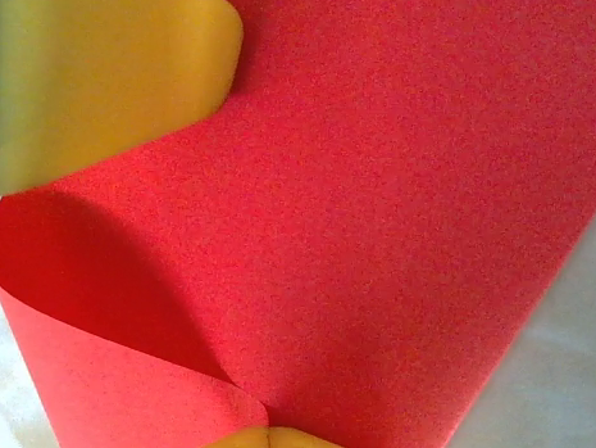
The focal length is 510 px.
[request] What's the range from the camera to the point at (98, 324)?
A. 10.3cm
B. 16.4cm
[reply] A.
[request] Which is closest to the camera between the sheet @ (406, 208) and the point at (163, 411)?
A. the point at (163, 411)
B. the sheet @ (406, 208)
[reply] B.
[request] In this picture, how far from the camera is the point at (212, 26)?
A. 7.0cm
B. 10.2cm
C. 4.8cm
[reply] A.
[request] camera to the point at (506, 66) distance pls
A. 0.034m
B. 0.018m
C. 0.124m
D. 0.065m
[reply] D.
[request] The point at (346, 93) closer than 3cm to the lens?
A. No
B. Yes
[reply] A.
